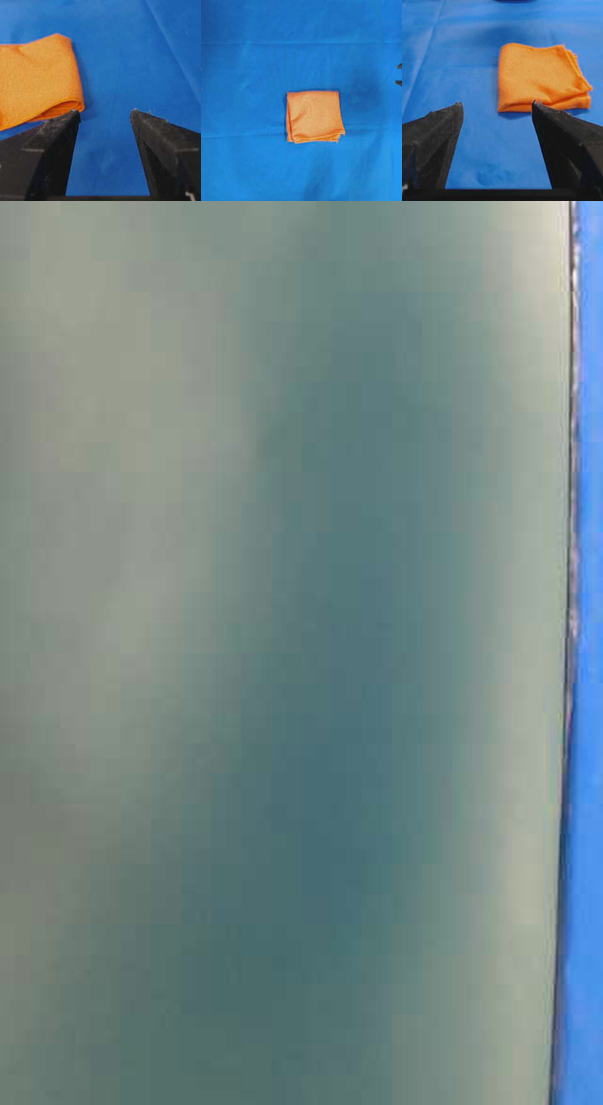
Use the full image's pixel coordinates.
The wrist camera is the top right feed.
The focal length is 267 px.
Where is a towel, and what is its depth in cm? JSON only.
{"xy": [541, 78], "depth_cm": 45.7}
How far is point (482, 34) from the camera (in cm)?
61.1
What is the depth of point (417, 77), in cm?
51.2
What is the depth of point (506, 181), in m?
0.347
